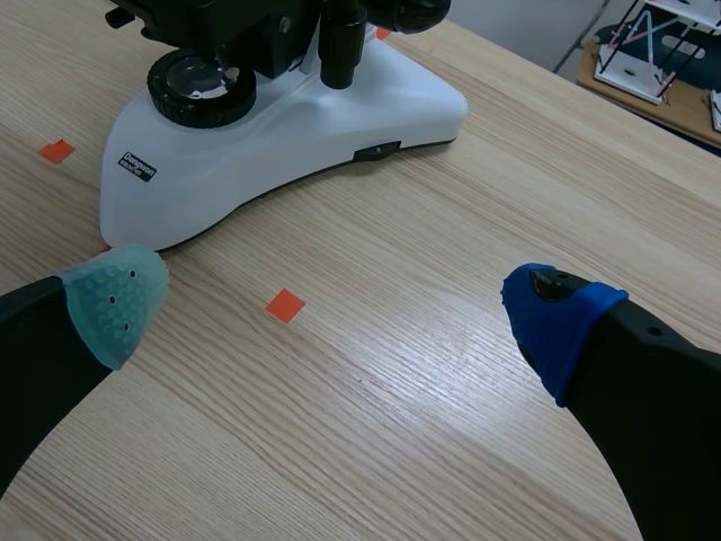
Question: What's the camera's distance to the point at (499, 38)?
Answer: 128.1 centimeters

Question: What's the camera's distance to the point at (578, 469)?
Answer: 27.4 centimeters

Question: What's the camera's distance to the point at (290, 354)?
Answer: 28.1 centimeters

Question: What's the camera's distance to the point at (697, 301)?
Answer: 35.5 centimeters

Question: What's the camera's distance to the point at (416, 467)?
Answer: 26.0 centimeters

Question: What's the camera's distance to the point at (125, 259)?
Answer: 10.0 centimeters

